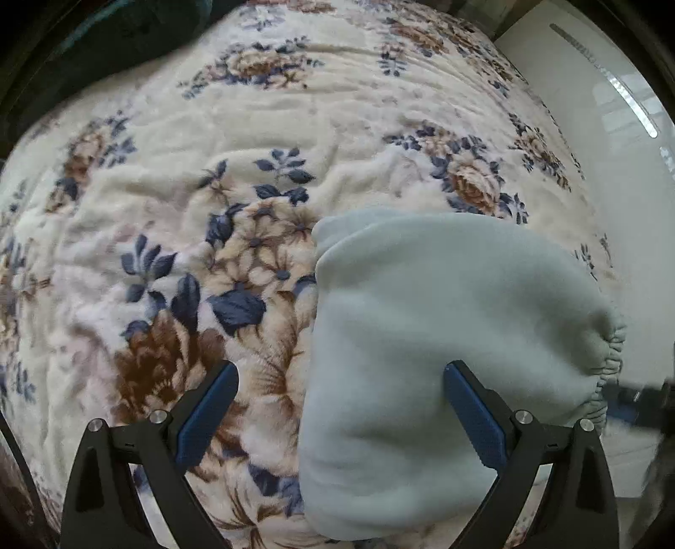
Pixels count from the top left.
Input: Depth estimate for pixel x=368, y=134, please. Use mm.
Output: Roughly 274 mm from the viewpoint.
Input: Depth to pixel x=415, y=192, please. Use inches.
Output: Around 10.4 in.
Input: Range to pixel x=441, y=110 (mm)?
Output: 316 mm, roughly.
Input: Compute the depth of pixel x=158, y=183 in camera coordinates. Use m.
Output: Estimated at 0.212 m.
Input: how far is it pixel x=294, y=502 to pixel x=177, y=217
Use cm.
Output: ~29.0 cm
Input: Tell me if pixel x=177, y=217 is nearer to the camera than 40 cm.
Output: yes
